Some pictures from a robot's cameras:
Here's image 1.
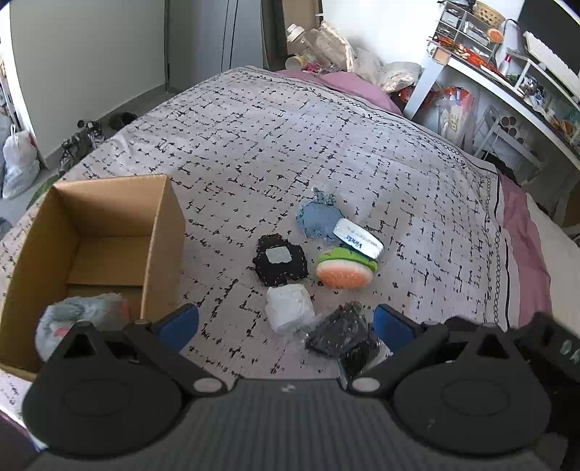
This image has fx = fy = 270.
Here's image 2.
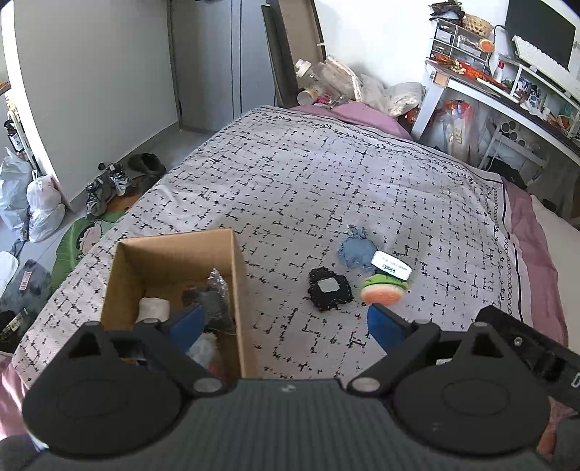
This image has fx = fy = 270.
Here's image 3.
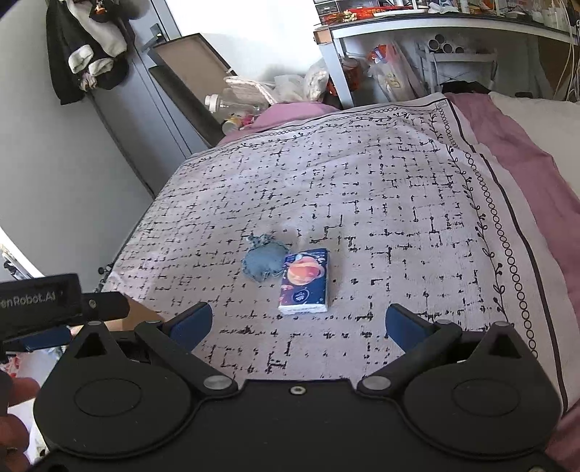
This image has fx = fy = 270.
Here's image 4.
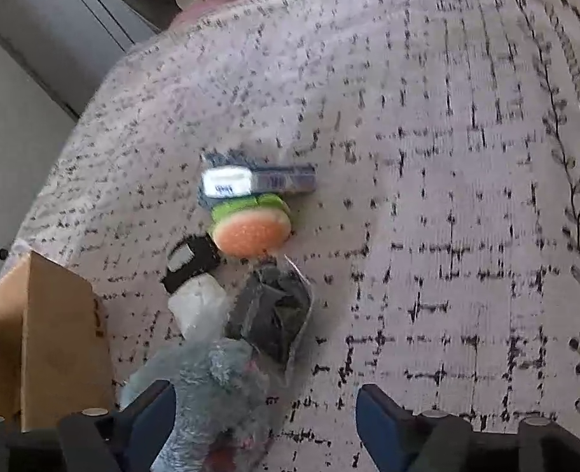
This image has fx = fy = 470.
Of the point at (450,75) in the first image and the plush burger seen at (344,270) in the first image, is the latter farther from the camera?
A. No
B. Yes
A
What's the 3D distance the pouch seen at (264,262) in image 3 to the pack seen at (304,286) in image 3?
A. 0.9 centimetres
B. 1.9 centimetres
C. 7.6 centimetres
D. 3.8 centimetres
C
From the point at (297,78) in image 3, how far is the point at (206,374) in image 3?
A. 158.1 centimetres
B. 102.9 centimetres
B
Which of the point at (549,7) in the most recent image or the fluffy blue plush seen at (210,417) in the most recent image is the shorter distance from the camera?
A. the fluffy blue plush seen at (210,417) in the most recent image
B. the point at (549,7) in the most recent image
A
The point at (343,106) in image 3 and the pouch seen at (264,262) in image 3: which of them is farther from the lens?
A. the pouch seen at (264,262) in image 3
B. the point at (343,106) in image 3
B
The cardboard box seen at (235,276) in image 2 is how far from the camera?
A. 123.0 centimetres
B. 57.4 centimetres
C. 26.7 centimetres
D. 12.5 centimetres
C
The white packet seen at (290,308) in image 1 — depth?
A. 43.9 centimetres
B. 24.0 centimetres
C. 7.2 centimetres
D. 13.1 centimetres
B
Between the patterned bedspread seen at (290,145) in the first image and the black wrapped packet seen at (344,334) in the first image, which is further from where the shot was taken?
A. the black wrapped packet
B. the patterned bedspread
B
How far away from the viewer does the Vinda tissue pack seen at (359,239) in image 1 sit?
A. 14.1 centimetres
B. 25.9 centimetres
B
